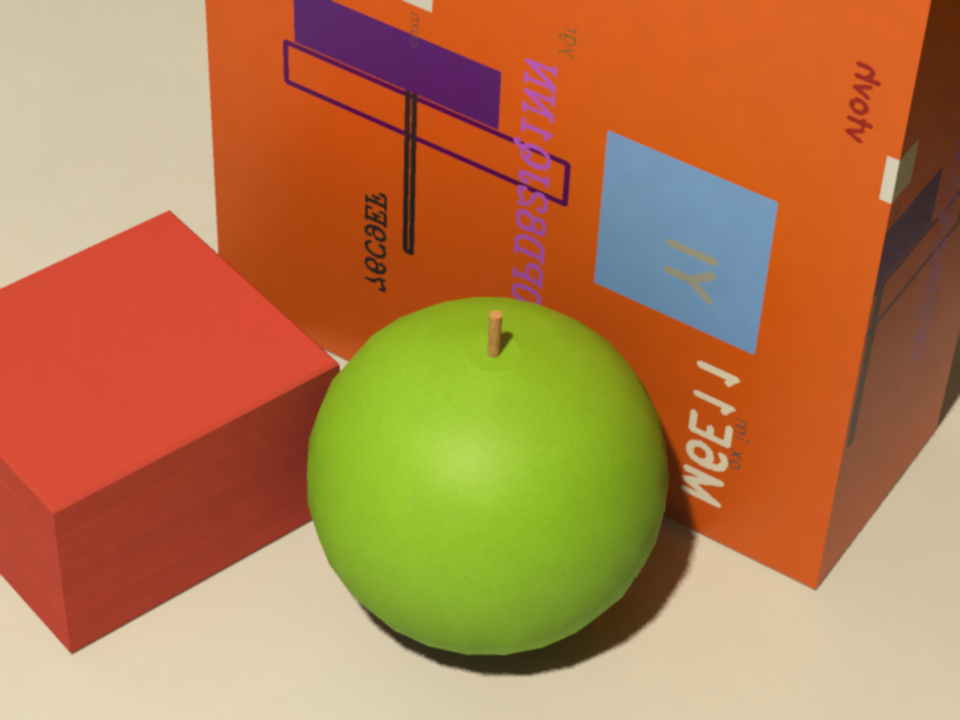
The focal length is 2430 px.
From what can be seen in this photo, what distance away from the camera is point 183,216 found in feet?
1.979

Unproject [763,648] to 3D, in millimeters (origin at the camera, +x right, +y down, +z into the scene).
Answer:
(59, 60, 508)

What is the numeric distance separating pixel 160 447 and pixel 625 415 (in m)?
0.093

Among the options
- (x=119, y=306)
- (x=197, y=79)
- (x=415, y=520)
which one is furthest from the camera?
(x=197, y=79)

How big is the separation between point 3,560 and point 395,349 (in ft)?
0.325

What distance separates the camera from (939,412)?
0.552 meters

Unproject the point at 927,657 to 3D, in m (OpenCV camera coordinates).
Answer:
(0.094, 0.062, 0.508)

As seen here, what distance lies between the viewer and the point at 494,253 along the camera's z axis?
0.516 m

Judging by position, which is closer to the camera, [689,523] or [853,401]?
[853,401]

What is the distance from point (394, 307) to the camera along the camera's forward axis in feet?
1.789

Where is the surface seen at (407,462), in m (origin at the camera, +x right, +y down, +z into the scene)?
(-0.014, 0.020, 0.462)

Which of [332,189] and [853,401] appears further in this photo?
[332,189]

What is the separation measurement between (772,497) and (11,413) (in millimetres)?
158

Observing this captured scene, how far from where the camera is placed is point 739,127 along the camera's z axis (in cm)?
45.6

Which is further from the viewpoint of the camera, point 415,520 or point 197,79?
point 197,79

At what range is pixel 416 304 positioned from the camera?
1.772ft

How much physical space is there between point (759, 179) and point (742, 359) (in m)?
0.046

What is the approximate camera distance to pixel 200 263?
524 millimetres

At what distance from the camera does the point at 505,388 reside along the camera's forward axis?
46.6cm

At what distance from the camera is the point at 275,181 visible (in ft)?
1.782

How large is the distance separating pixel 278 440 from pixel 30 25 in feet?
0.670

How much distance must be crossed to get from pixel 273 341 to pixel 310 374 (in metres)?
0.013

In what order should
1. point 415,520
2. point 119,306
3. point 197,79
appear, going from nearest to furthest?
1. point 415,520
2. point 119,306
3. point 197,79
